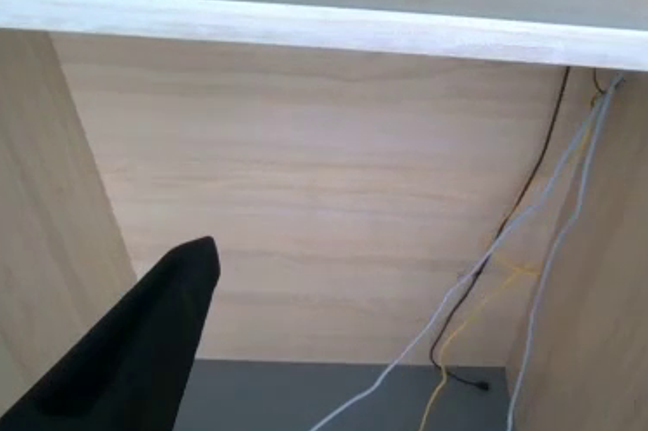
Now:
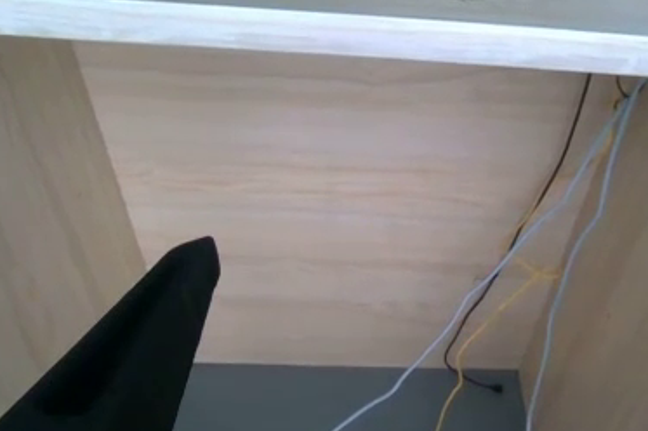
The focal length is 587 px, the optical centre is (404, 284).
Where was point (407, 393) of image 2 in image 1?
[390, 389]
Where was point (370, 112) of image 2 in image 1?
[350, 108]
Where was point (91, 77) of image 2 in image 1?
[71, 72]
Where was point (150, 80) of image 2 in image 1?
[130, 76]
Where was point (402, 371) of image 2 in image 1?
[384, 367]
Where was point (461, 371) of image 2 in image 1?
[444, 367]
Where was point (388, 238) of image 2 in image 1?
[371, 235]
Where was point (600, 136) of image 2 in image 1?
[578, 133]
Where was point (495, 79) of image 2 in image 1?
[474, 75]
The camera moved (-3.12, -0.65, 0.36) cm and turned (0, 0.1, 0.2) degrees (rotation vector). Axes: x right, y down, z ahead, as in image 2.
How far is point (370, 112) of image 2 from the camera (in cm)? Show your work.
Same point in image 1: (350, 108)
Lens distortion: small
Without the rotation = (350, 108) rotated by (0, -0.1, -0.2) degrees = (348, 108)
Shift in x = 348 − 370 = -22 px
Pixels from centre = 348 − 404 = -56 px
Depth = (focal length × move right − pixels from centre × move ahead) / shift = (587 × (-3.12) − (-56) × 0.36) / (-22) = (-1831.44 − (-20.16)) / (-22) = -1811.28 / (-22) = 82.3 cm
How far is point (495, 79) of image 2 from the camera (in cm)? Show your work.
Same point in image 1: (474, 75)
Lens distortion: small
Without the rotation = (474, 75) rotated by (0, -0.1, -0.2) degrees = (472, 75)
Shift in x = 472 − 495 = -23 px
Pixels from centre = 472 − 404 = 68 px
Depth = (focal length × move right − pixels from centre × move ahead) / shift = (587 × (-3.12) − 68 × 0.36) / (-23) = (-1831.44 − 24.48) / (-23) = -1855.92 / (-23) = 80.7 cm
